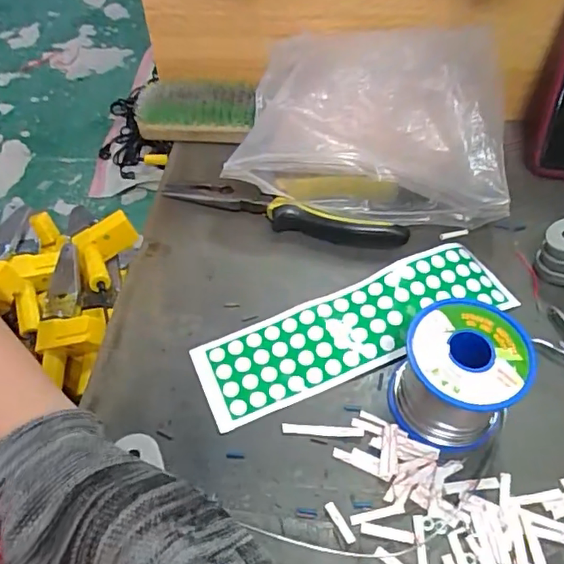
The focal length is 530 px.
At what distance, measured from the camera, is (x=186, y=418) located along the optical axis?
0.323 meters

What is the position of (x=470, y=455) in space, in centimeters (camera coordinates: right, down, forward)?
(10.9, 10.0, 30.6)

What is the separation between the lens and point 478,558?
0.894ft

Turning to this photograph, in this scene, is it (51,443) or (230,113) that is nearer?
(51,443)

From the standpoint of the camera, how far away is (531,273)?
38.8cm

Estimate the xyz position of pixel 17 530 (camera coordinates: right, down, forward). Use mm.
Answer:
(-104, 98, 209)

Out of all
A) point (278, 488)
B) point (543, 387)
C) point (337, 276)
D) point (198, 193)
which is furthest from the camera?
point (198, 193)

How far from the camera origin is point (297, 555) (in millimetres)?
273

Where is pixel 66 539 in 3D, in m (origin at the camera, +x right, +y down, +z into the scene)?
(-0.082, 0.097, 0.200)

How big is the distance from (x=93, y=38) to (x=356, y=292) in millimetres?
2332

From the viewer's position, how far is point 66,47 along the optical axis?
7.530ft

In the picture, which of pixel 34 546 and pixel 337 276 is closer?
pixel 34 546

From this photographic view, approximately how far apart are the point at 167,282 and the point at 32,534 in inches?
7.95

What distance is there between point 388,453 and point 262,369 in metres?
0.092

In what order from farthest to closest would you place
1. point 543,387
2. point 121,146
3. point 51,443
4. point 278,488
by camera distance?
point 121,146 > point 543,387 > point 278,488 > point 51,443

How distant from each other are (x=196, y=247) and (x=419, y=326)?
0.615 ft

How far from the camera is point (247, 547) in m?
0.226

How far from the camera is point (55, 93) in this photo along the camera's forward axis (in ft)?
6.396

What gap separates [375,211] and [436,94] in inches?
3.85

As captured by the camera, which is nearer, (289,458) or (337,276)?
(289,458)

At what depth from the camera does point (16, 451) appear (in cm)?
23.3

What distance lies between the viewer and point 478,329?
0.944 feet

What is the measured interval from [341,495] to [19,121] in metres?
1.977
